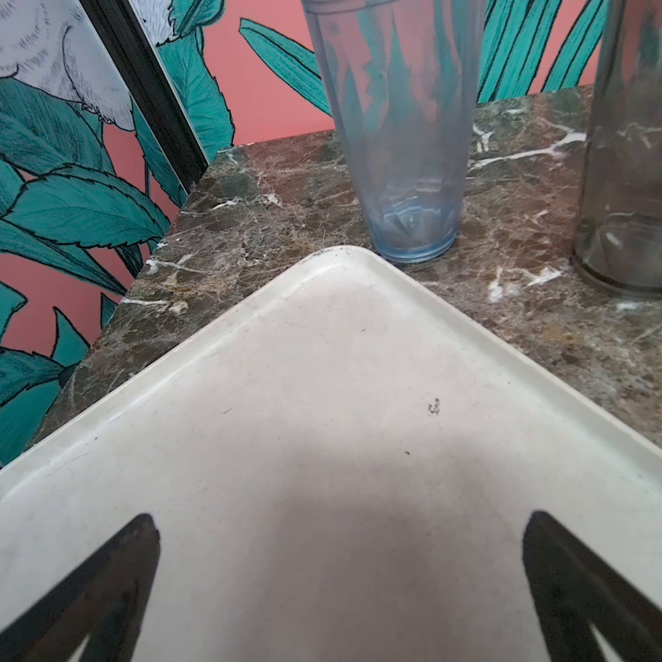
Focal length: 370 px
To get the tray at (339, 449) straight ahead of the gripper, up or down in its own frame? Down.
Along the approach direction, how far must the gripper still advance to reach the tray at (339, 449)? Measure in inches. Roughly 2.9 inches.
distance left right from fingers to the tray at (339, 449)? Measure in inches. Right by 0.1 inches.
